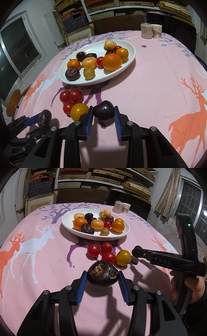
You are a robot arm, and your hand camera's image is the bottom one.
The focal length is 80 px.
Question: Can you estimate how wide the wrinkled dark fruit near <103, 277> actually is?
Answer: 4.2cm.

